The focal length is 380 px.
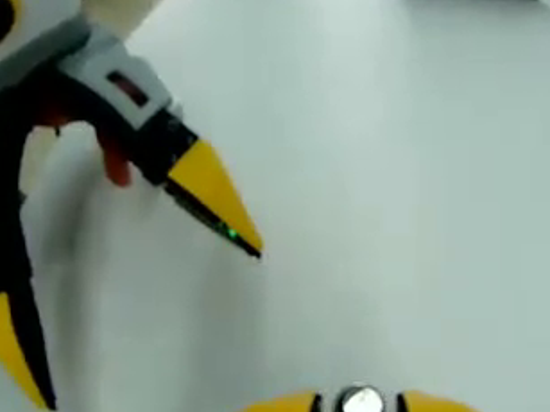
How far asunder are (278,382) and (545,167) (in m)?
0.22

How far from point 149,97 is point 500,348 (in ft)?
0.65

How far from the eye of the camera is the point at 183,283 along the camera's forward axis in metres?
0.19

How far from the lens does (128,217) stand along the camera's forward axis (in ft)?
0.72

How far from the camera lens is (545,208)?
0.19 m

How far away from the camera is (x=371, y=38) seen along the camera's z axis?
0.32m

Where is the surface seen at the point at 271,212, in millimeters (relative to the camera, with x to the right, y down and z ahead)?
(-2, 3, 211)

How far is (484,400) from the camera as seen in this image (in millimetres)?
134

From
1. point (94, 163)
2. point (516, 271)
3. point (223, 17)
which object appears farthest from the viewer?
point (223, 17)

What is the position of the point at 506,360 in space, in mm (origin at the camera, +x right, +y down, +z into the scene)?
(106, 75, 143)

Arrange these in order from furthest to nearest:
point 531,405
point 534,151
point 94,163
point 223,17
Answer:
1. point 223,17
2. point 94,163
3. point 534,151
4. point 531,405

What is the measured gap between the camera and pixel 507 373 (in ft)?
0.46

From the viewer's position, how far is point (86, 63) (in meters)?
0.14

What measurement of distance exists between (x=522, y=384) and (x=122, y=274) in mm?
214

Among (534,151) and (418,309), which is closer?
(418,309)

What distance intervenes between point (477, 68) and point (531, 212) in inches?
6.20

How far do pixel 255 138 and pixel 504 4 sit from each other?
1.298 feet

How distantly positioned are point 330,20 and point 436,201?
0.776ft

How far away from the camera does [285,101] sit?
0.27m

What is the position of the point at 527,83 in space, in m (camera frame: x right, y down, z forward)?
(0.217, -0.114, 0.266)

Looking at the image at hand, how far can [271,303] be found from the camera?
17.9 cm

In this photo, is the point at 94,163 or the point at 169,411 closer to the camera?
the point at 169,411

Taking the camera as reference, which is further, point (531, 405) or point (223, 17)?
point (223, 17)
